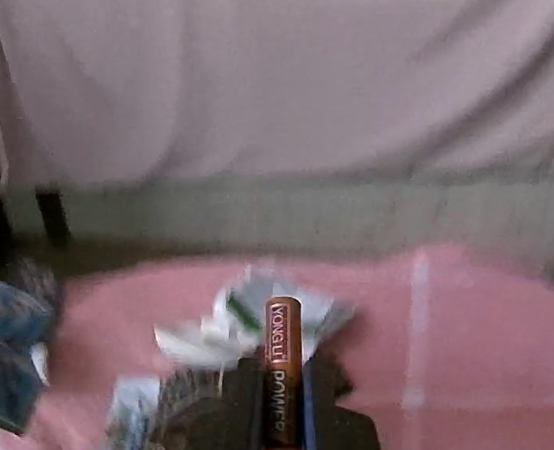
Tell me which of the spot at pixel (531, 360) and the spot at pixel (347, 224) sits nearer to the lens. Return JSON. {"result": "spot at pixel (531, 360)"}
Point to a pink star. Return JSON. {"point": null}
